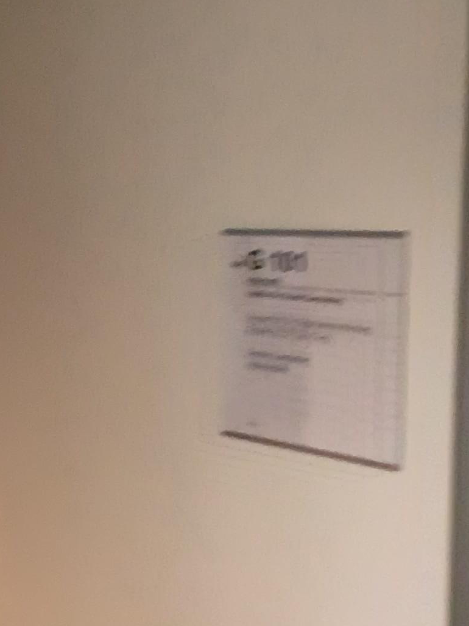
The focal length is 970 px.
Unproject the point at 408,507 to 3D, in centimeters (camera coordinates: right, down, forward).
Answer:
(16, 17, 88)

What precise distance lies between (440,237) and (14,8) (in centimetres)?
66

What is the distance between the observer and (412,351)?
87 cm

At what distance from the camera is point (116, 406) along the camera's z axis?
44.3 inches

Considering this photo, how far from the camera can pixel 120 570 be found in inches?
44.9

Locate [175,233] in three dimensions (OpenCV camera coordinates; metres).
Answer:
(-0.06, -0.09, 1.04)

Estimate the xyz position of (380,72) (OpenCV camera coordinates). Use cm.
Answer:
(13, -21, 87)

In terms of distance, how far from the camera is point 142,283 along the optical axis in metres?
1.08

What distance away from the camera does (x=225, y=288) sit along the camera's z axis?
996 mm

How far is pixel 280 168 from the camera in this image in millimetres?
943

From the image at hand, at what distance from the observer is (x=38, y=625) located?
1269 millimetres

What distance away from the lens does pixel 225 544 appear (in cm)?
102

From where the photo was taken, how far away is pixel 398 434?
2.89 ft
